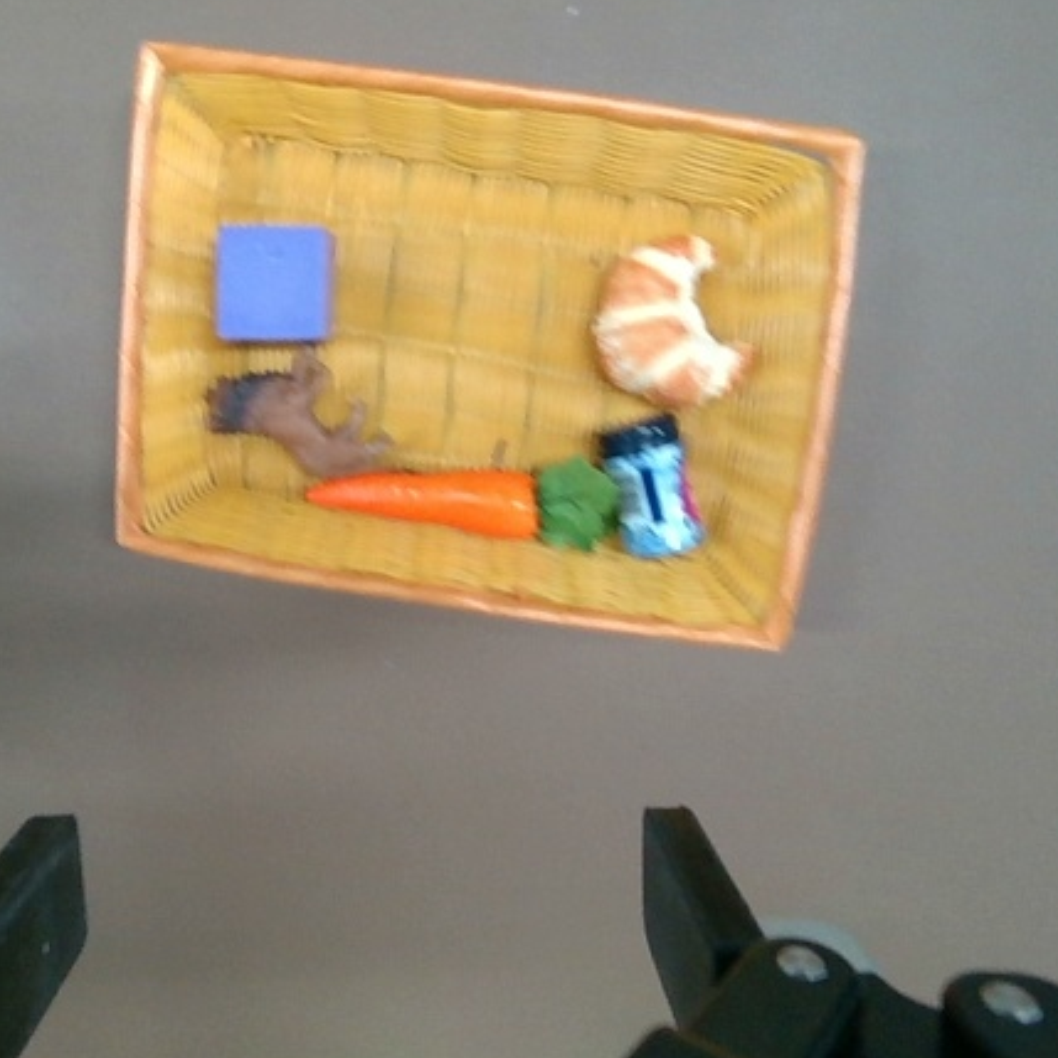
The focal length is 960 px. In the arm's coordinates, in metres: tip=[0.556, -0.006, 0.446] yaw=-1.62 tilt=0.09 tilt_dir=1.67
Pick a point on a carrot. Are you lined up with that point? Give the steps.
Carrot: pixel (469, 499)
Going straight down, the gripper lands at: (470, 487)
Error right in the picture ~ 0.000 m
Error up in the picture ~ -0.007 m
Picture right, in the arm's axes = (cos(yaw), sin(yaw)) = (cos(-1.62), sin(-1.62)) = (-0.049, -0.999)
Picture up, in the arm's axes = (-sin(yaw), cos(yaw)) = (0.999, -0.049)
Move = error right * picture right + error up * picture up = 0.000 * (-0.049, -0.999) + (-0.007) * (0.999, -0.049) = (-0.007, 0.000) m
Target = tip + move = (0.556, -0.006) + (-0.007, 0.000) = (0.549, -0.006) m
Distance to move = sqrt((-0.007)**2 + 0.000**2) = 0.007 m
Lined up (within 0.02 m)? 0.007 < 0.02, so yes
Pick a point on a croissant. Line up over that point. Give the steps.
Croissant: pixel (662, 356)
Going straight down, the gripper lands at: (470, 487)
Error right in the picture ~ 0.109 m
Error up in the picture ~ 0.077 m
Picture right, in the arm's axes = (cos(yaw), sin(yaw)) = (cos(-1.62), sin(-1.62)) = (-0.049, -0.999)
Picture up, in the arm's axes = (-sin(yaw), cos(yaw)) = (0.999, -0.049)
Move = error right * picture right + error up * picture up = 0.109 * (-0.049, -0.999) + 0.077 * (0.999, -0.049) = (0.072, -0.113) m
Target = tip + move = (0.556, -0.006) + (0.072, -0.113) = (0.628, -0.119) m
Distance to move = sqrt(0.072**2 + (-0.113)**2) = 0.134 m
Lined up before the move (within 0.02 m)? 0.134 >= 0.02, so no
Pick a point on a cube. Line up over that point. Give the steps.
Cube: pixel (272, 270)
Going straight down, the gripper lands at: (470, 487)
Error right in the picture ~ -0.107 m
Error up in the picture ~ 0.126 m
Picture right, in the arm's axes = (cos(yaw), sin(yaw)) = (cos(-1.62), sin(-1.62)) = (-0.049, -0.999)
Picture up, in the arm's axes = (-sin(yaw), cos(yaw)) = (0.999, -0.049)
Move = error right * picture right + error up * picture up = -0.107 * (-0.049, -0.999) + 0.126 * (0.999, -0.049) = (0.131, 0.101) m
Target = tip + move = (0.556, -0.006) + (0.131, 0.101) = (0.687, 0.095) m
Distance to move = sqrt(0.131**2 + 0.101**2) = 0.165 m
Lined up before the move (within 0.02 m)? 0.165 >= 0.02, so no
